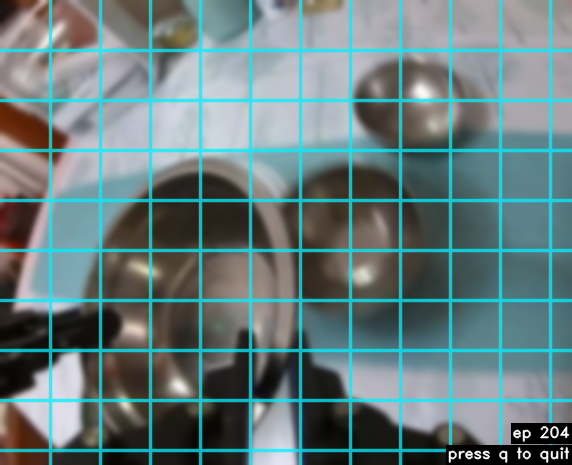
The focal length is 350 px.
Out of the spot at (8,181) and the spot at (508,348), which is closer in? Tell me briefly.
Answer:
The spot at (508,348), I think.
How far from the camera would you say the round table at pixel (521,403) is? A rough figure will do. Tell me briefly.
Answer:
It's roughly 20 centimeters from the lens.
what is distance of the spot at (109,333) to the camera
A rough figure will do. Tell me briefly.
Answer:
Estimated at 17 centimeters.
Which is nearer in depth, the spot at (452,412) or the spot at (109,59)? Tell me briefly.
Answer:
The spot at (452,412), it seems.
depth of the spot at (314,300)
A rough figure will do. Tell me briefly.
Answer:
Depth: 25 centimeters.
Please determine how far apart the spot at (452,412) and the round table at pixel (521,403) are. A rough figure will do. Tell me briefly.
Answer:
Roughly 6 centimeters in a straight line.
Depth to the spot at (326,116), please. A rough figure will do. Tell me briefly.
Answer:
The depth is 38 centimeters.
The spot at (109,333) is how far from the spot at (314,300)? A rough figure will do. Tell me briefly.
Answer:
Around 14 centimeters, point to point.
